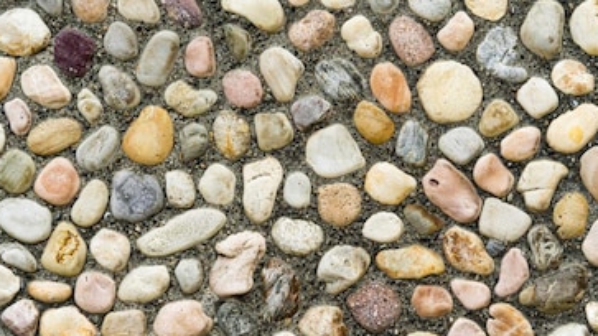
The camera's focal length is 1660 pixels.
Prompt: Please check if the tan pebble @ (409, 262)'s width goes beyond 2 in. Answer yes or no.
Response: no

